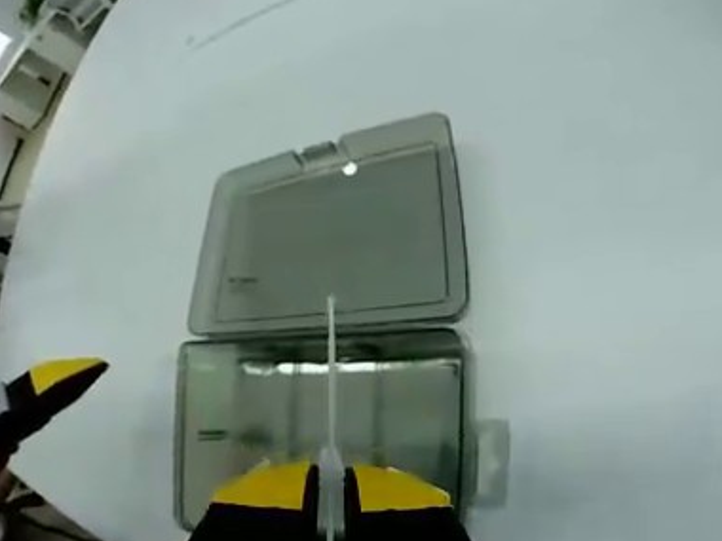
### What's the z-distance of the spot at pixel (413,264) from the camera in centimeters? No need to be exact. Answer in a sentence.
From the viewpoint of this photo, the spot at pixel (413,264) is 20 cm away.

### How far does the spot at pixel (447,204) lie from the point of view of this shot in centimeters? No need to be exact. Answer in a sentence.
The spot at pixel (447,204) appears at a camera distance of 20 cm.

### Judging from the image, how far is the spot at pixel (350,325) from the spot at pixel (447,204) in centimeters? No need to be exact. Answer in a sentence.
The distance of the spot at pixel (350,325) from the spot at pixel (447,204) is about 8 cm.

### From the camera, how far is the spot at pixel (605,21) in centimeters? No need to be exact. Answer in a sentence.
From the viewpoint of this photo, the spot at pixel (605,21) is 21 cm away.

### Give me the range from the camera to the spot at pixel (411,192). Measure in centimeters. No need to be exact. Answer in a sentence.
The range from the camera to the spot at pixel (411,192) is 21 cm.

